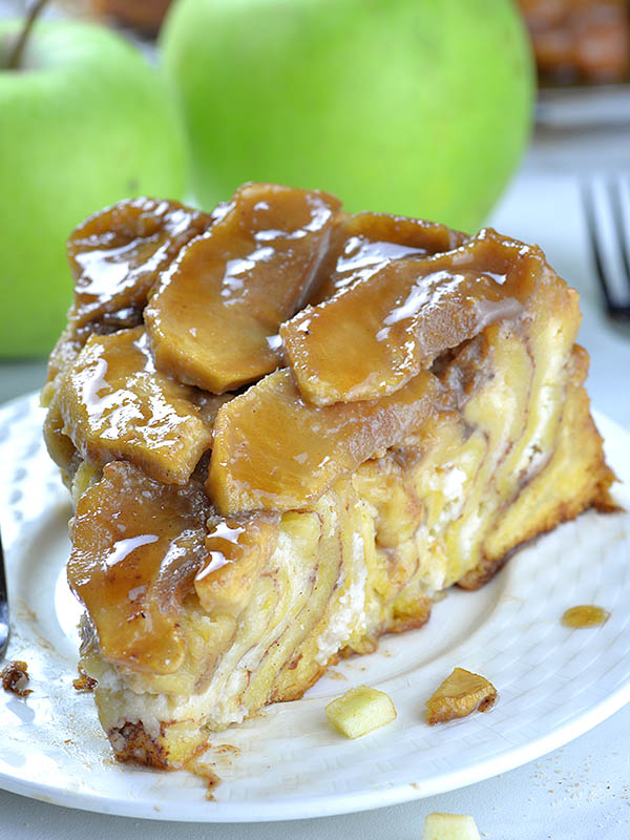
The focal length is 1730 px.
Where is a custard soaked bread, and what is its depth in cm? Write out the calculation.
Pixel: (296, 441)
Opposite edges: (82, 647), (536, 248)
Apparent size = √((536 − 82)² + (647 − 248)²) = 604 px
Real size ≈ 9.3 cm
Distance from the camera = focal length × real size ÷ apparent size = 1730 × 9.3 ÷ 604 = 26.6 cm
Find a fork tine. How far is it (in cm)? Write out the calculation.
Pixel: (595, 239)
Opposite edges: (585, 181), (610, 314)
Apparent size = √((610 − 585)² + (314 − 181)²) = 135 px
Real size ≈ 3.4 cm
Distance from the camera = focal length × real size ÷ apparent size = 1730 × 3.4 ÷ 135 = 43.6 cm
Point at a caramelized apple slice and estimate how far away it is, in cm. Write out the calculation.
Pixel: (406, 318)
Opposite edges: (293, 371), (541, 253)
Apparent size = √((541 − 293)² + (371 − 253)²) = 275 px
Real size ≈ 4.2 cm
Distance from the camera = focal length × real size ÷ apparent size = 1730 × 4.2 ÷ 275 = 26.4 cm
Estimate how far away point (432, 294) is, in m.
0.271
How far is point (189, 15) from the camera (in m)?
0.420
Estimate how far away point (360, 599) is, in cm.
27.0
